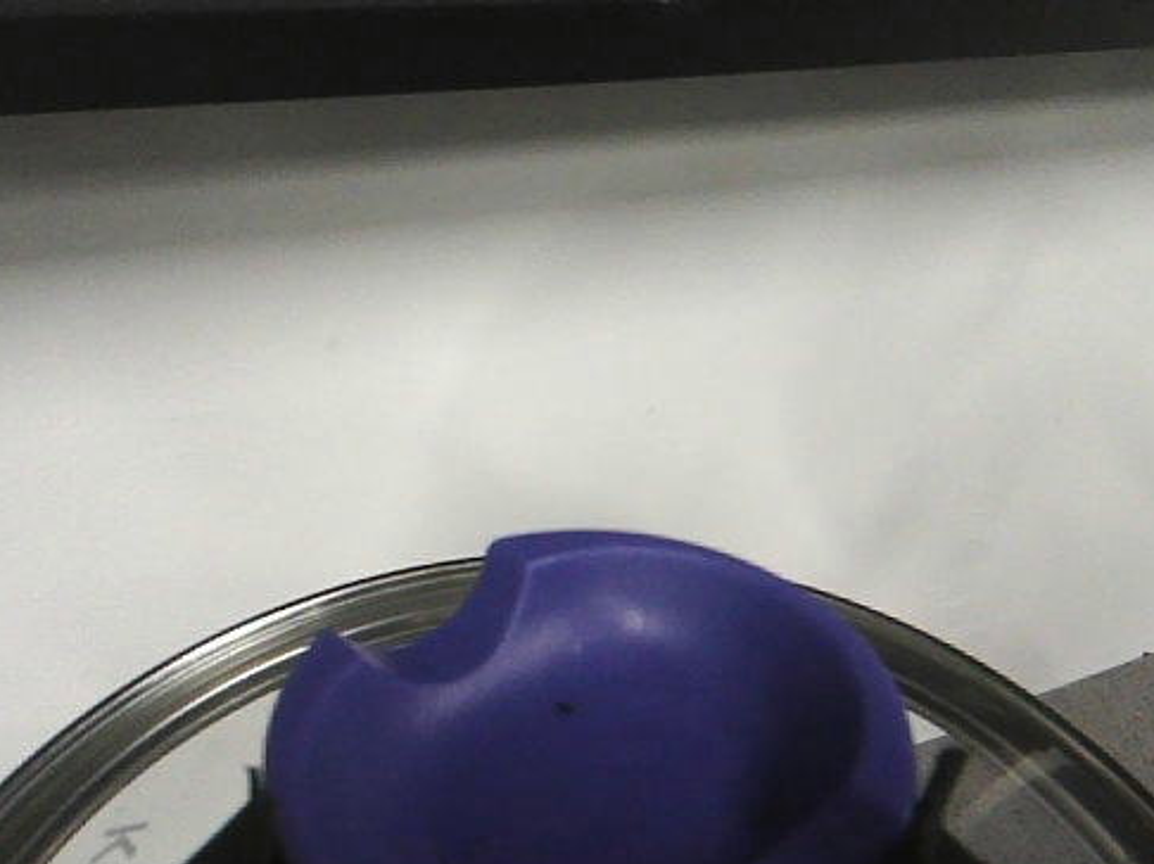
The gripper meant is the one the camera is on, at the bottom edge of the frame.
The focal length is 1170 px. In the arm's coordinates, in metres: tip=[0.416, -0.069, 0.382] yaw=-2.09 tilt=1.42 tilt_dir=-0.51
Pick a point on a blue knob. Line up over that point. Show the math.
Blue knob: at (613, 793)
Spot straight below the gripper: (586, 855)
Error right in the image ~ 0.003 m
Error up in the image ~ 0.001 m
Image right, in the arm's axes = (cos(yaw), sin(yaw)) = (cos(-2.09), sin(-2.09)) = (-0.496, -0.868)
Image up, in the arm's axes = (-sin(yaw), cos(yaw)) = (0.868, -0.496)
Move = error right * image right + error up * image up = 0.003 * (-0.496, -0.868) + 0.001 * (0.868, -0.496) = (-0.001, -0.003) m
New position = tip + move = (0.416, -0.069) + (-0.001, -0.003) = (0.415, -0.072) m
Distance to move = sqrt((-0.001)**2 + (-0.003)**2) = 0.003 m
Lined up before the move (within 0.02 m)? 0.003 < 0.02, so yes
